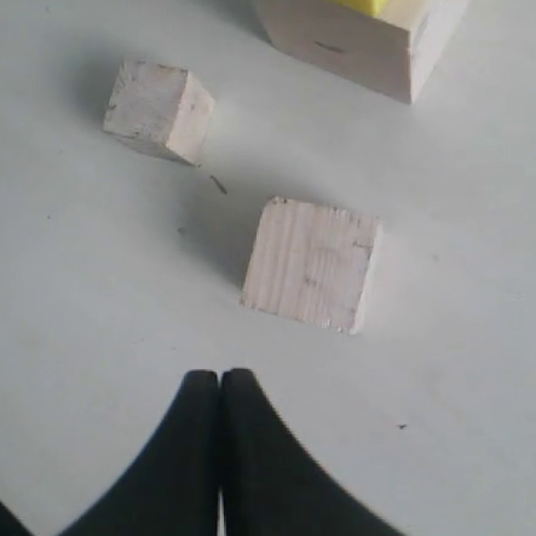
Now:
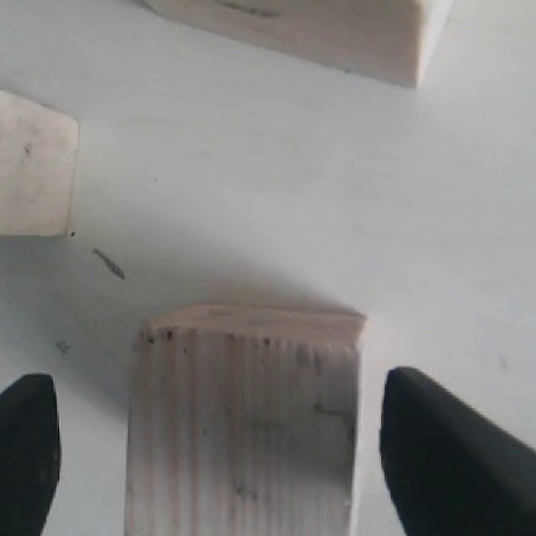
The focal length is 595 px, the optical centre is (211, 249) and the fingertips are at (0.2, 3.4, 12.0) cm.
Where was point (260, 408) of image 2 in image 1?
[325, 241]
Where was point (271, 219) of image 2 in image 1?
[324, 168]
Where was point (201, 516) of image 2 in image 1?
[284, 291]
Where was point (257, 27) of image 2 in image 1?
[330, 59]
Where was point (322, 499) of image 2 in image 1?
[348, 287]
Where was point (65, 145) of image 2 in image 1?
[207, 112]
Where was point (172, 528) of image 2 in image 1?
[267, 297]
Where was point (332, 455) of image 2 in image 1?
[357, 266]
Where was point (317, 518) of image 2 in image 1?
[344, 296]
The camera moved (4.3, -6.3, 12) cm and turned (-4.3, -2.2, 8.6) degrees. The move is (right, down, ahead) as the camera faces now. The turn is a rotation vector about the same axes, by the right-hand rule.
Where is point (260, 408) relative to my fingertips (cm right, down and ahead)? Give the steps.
Same point in image 1: (325, 241)
Lens distortion: small
Corrected for the turn = (325, 241) rotated by (4.3, 2.2, -8.6) degrees = (344, 177)
Disparity in y = 177 - 408 = -231 px
Pixels from centre = 177 - 249 = -72 px
Depth = (focal length * move down - pixels from centre * move ahead) / disparity = (595 * (-6.3) - (-72) * 12) / (-231) = (-3748.5 - (-864)) / (-231) = -2884.5 / (-231) = 12.5 cm
Right of the camera = (x - centre x) * depth / focal length = (260 - 211) * 12.5 / 595 = 1.0 cm
Down from the camera = (y - centre y) * depth / focal length = (408 - 249) * 12.5 / 595 = 3.3 cm
From the fingertips = (right, down, depth) - fingertips = (1.0, 3.3, 12.5) - (0.2, 3.4, 12.0) = (0.8, -0.1, 0.5) cm
Is that point where the fingertips would close? yes
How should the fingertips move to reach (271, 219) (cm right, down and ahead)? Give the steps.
Same point in image 1: (324, 168)
Lens distortion: small
Corrected for the turn = (324, 168) rotated by (4.3, 2.2, -8.6) degrees = (332, 103)
Disparity in y = 103 - 219 = -116 px
Pixels from centre = 103 - 249 = -146 px
Depth = (focal length * move down - pixels from centre * move ahead) / disparity = (595 * (-6.3) - (-146) * 12) / (-116) = (-3748.5 - (-1752)) / (-116) = -1996.5 / (-116) = 17.2 cm
Right of the camera = (x - centre x) * depth / focal length = (271 - 211) * 17.2 / 595 = 1.7 cm
Down from the camera = (y - centre y) * depth / focal length = (219 - 249) * 17.2 / 595 = -0.9 cm
From the fingertips = (right, down, depth) - fingertips = (1.7, -0.9, 17.2) - (0.2, 3.4, 12.0) = (1.5, -4.3, 5.2) cm
Is that point where the fingertips would close? no
